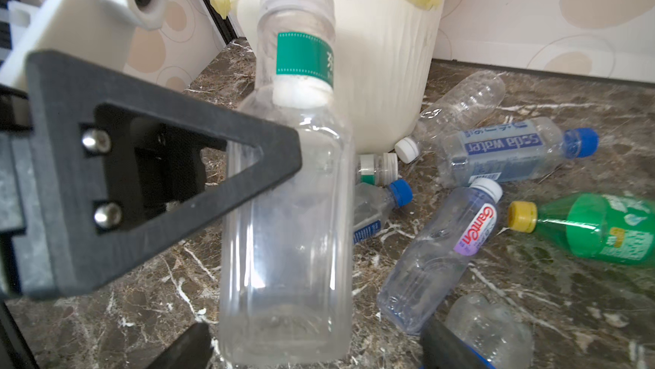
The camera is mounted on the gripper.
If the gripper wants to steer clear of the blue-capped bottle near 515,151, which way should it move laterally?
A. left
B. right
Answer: A. left
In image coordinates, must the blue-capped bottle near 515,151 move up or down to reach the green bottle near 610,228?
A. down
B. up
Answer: A. down
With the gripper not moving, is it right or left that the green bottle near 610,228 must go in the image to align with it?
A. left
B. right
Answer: A. left
